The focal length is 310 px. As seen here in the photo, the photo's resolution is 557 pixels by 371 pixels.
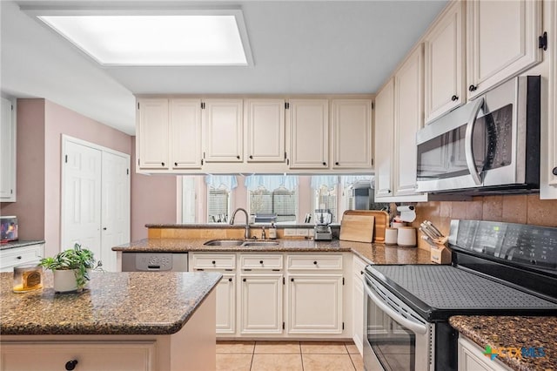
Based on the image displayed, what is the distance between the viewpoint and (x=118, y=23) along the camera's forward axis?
1.79m

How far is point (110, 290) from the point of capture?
130 centimetres

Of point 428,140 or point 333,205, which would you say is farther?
point 333,205

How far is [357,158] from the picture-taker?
299 centimetres

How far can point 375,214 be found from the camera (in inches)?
114

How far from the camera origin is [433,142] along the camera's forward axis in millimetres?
1616

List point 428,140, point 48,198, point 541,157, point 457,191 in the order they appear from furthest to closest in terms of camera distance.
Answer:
point 48,198
point 428,140
point 457,191
point 541,157

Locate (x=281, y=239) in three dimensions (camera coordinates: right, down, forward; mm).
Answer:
(32, 557, 3182)

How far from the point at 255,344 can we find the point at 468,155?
2.29m

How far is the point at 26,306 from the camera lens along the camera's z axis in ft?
3.66

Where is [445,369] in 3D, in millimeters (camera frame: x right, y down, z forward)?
(577, 637, 1058)

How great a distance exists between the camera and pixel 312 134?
9.86 feet

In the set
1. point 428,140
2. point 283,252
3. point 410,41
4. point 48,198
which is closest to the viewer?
point 428,140

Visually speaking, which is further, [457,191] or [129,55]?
[129,55]

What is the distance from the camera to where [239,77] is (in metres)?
2.56

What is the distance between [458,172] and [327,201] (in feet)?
15.9

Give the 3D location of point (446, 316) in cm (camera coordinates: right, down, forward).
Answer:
(59, 46, 106)

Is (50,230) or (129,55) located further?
(50,230)

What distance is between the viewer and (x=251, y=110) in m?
3.02

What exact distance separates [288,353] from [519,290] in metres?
1.82

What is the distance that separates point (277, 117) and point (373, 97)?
0.97 meters

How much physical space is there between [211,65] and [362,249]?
186cm

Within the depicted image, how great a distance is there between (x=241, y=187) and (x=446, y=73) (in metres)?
5.16
